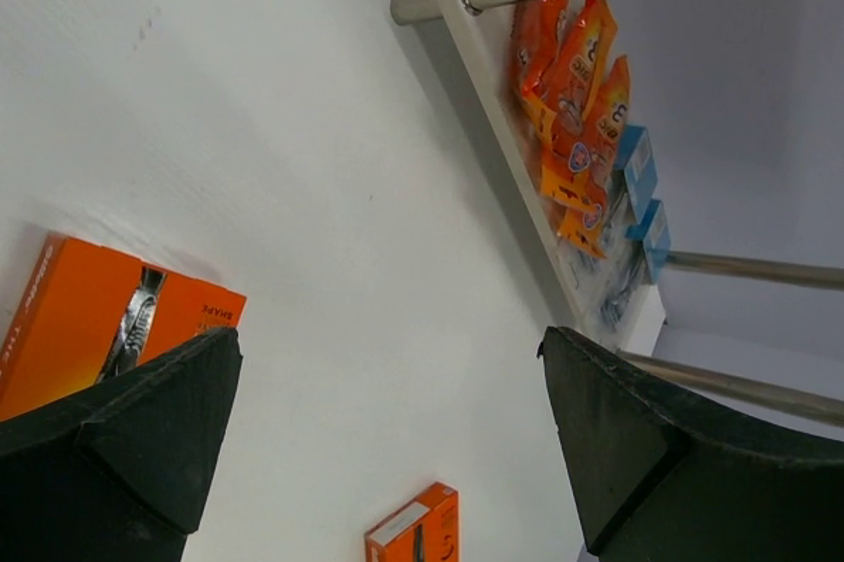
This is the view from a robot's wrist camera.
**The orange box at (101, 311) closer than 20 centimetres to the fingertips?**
yep

